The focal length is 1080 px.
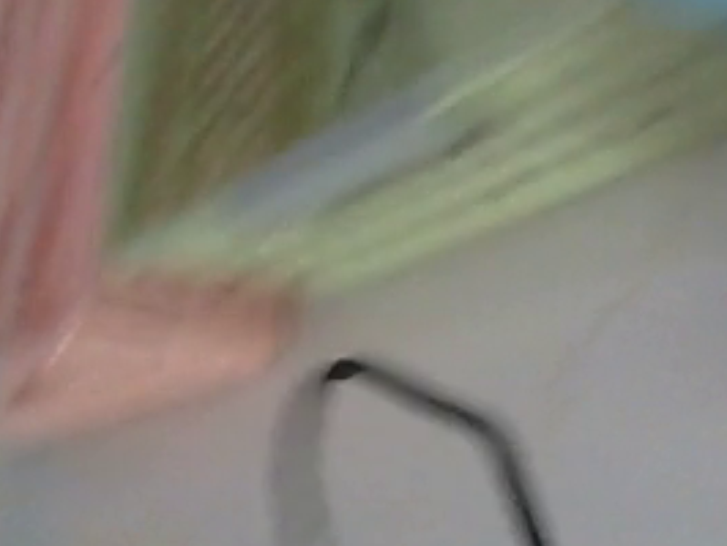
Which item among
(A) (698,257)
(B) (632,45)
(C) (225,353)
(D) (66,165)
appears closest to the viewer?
(B) (632,45)

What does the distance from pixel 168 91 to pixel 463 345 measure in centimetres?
13.3

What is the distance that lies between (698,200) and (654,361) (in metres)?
0.04

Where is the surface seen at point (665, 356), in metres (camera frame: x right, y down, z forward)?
(0.078, 0.022, 0.270)

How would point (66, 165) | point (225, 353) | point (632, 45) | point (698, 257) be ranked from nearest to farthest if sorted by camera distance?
point (632, 45)
point (698, 257)
point (225, 353)
point (66, 165)

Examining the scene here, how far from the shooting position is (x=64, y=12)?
0.61 metres

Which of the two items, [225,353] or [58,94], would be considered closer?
[225,353]

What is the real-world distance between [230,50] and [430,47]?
7.3 centimetres

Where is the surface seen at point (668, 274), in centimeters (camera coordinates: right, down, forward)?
(8.1, 0.0, 27.6)

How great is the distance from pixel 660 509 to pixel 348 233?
0.12 m

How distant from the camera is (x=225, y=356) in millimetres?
394

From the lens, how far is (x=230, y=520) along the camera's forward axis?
15.89 inches

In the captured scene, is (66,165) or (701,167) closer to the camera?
(701,167)

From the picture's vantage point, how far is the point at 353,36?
0.41 meters

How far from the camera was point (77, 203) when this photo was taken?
578mm

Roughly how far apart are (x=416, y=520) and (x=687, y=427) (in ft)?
0.33

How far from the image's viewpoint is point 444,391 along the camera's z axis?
1.089 feet

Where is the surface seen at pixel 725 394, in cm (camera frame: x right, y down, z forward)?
(8.9, 3.0, 25.3)

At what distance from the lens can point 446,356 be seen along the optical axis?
33.6cm

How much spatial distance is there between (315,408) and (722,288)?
6.52 inches

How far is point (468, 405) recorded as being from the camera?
323 mm

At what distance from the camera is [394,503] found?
33.7cm
